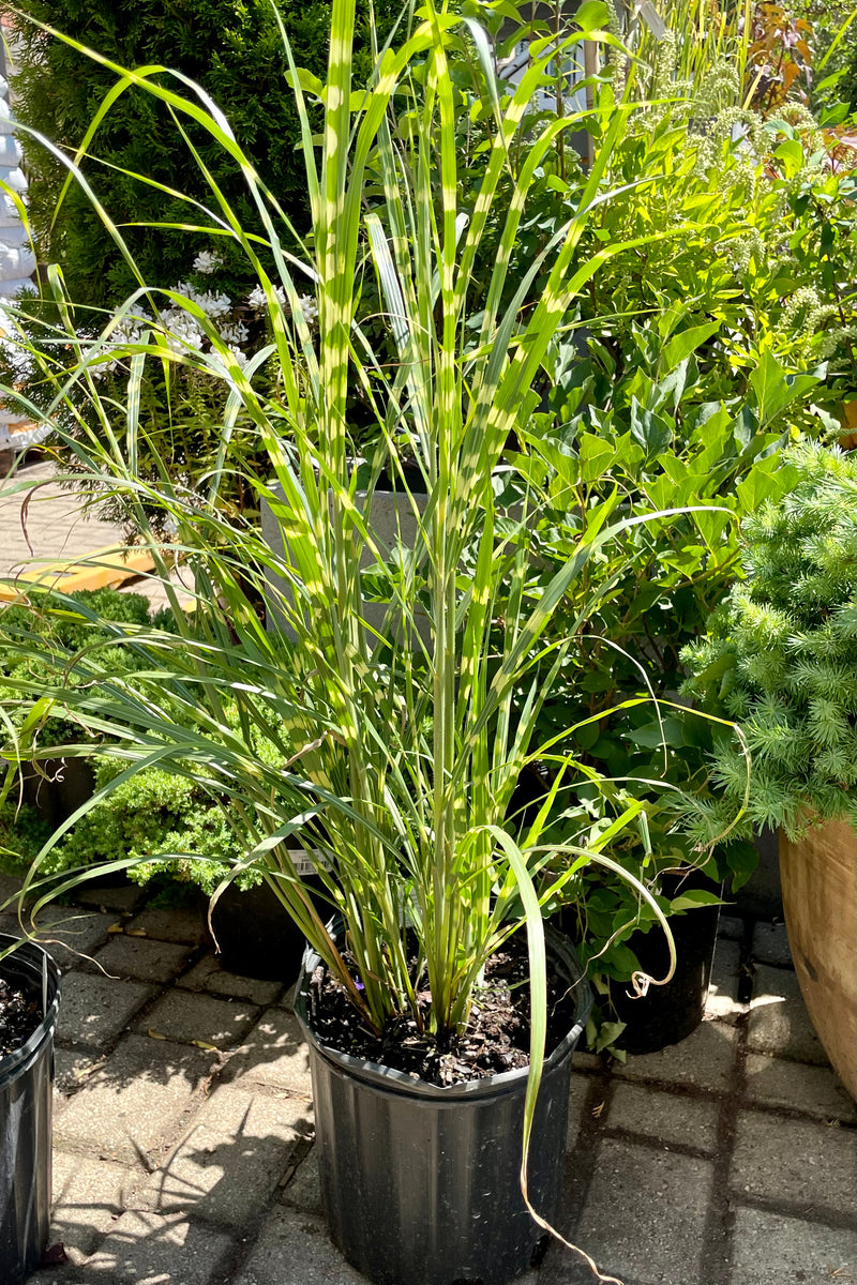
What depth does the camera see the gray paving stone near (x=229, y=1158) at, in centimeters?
169.5 centimeters
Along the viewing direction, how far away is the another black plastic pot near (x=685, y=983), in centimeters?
181.3 centimeters
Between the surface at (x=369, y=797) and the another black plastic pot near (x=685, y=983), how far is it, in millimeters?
521 millimeters
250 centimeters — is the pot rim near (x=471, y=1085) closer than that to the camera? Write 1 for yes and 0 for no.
1
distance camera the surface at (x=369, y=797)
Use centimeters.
147.4 centimeters
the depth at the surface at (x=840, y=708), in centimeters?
146.5 centimeters
